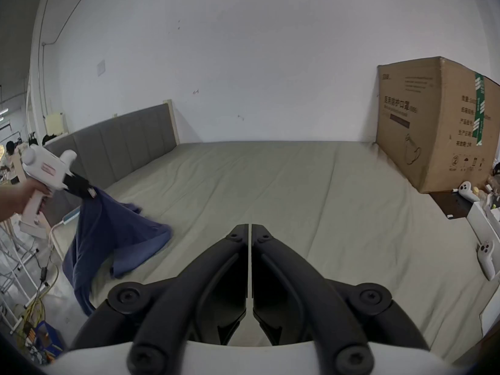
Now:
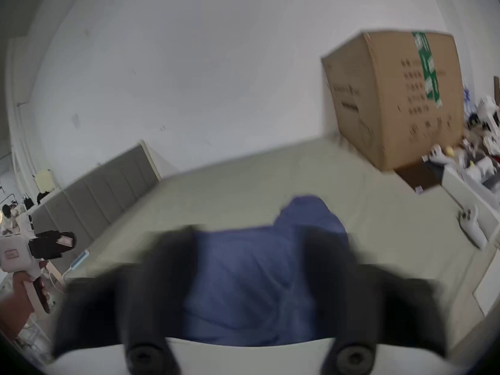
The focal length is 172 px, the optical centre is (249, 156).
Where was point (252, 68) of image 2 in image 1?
[308, 54]
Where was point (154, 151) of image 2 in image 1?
[180, 114]
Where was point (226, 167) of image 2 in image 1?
[257, 148]
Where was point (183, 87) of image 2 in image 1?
[229, 55]
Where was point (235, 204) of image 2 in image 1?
[272, 189]
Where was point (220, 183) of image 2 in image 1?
[251, 163]
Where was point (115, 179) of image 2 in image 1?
[133, 134]
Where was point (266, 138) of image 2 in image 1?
[303, 129]
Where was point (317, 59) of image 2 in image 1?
[374, 67]
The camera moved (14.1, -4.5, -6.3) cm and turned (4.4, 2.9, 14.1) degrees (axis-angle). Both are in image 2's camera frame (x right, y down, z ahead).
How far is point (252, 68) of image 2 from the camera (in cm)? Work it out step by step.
Same point in image 1: (308, 54)
Lens distortion: too large to triangulate
Estimated depth ≈ 100.9 cm
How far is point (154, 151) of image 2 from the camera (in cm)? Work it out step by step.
Same point in image 1: (180, 114)
Lens distortion: too large to triangulate
Estimated depth ≈ 135.3 cm
